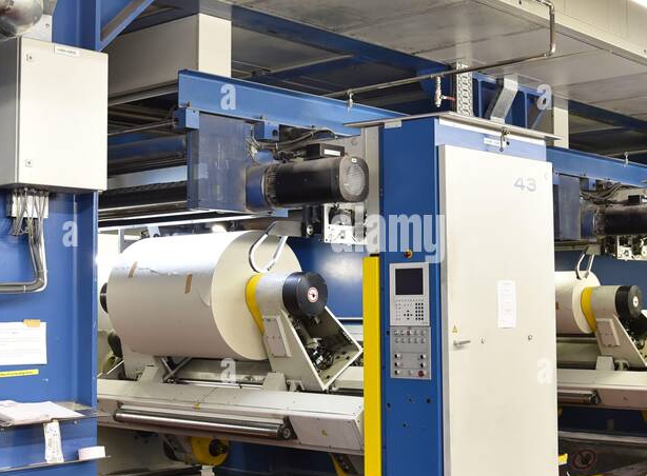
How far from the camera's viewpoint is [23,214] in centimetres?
445

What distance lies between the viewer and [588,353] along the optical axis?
31.5 feet

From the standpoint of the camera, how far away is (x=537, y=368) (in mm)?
5995

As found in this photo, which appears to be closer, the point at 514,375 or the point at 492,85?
the point at 514,375

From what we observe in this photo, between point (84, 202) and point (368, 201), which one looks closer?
point (84, 202)

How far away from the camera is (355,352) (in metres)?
6.79

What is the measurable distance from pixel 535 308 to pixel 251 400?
78.9 inches

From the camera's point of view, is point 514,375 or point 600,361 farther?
point 600,361

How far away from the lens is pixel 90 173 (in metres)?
4.56

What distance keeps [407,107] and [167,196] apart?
2.95m

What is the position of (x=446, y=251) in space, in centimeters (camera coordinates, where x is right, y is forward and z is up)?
(69, 543, -7)

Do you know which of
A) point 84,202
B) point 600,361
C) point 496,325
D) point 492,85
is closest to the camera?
point 84,202

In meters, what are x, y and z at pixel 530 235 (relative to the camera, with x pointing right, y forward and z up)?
(1.29, 6.03, 0.02)

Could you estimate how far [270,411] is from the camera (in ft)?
20.8

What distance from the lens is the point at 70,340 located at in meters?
4.70

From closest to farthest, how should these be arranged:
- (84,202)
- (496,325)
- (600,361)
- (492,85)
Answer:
1. (84,202)
2. (496,325)
3. (492,85)
4. (600,361)

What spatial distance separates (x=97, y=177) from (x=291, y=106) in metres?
1.69

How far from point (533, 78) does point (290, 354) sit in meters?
2.73

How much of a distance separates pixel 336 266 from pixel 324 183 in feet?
7.91

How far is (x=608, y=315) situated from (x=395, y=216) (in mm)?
4248

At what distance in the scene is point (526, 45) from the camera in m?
6.47

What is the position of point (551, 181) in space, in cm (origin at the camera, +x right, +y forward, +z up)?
(150, 637, 37)

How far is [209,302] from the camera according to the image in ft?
22.3
